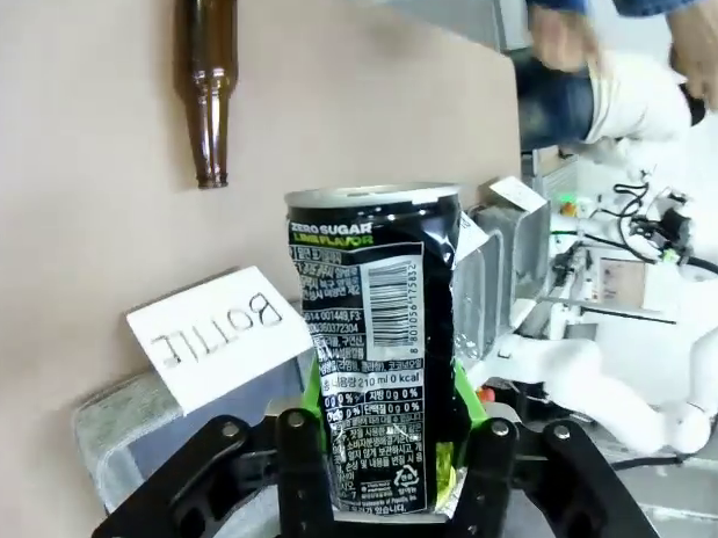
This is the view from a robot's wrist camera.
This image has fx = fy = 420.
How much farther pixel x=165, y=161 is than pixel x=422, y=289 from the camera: 21.3cm.
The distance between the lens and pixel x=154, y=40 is 29.9cm.
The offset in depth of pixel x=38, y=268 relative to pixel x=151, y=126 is -6.7cm.
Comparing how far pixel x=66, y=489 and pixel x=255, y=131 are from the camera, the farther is pixel x=255, y=131.
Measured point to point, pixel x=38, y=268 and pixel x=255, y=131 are 24.2cm apart.
